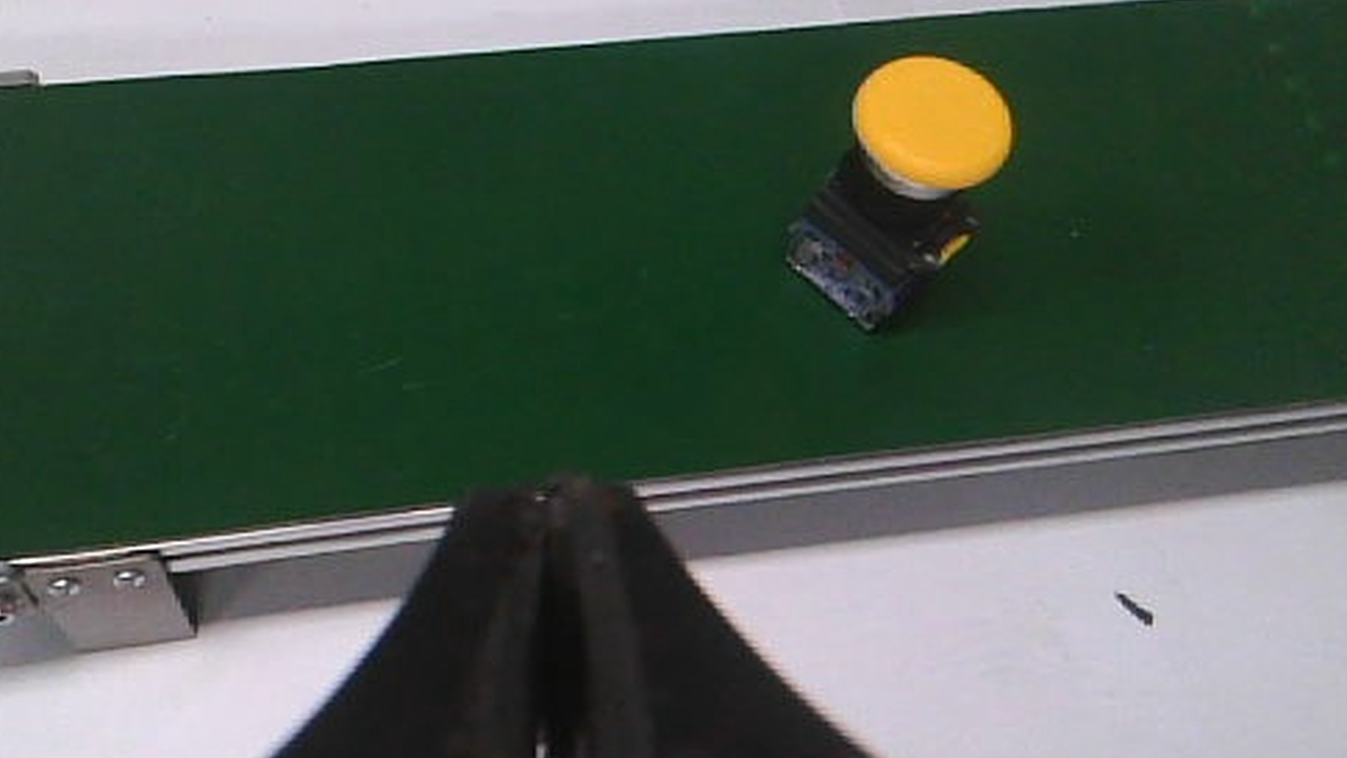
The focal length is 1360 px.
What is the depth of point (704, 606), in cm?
9.4
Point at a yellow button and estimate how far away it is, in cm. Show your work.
Location: (934, 120)
Opposite edges: (854, 102), (1010, 141)
Span in the image = sqrt((1010 - 854)^2 + (141 - 102)^2) = 161 px
Actual span ≈ 3.7 cm
Distance from the camera = focal length * actual span / span in the image = 1360 * 3.7 / 161 = 31.3 cm
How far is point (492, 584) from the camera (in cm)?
9.8
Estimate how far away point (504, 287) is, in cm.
38.4
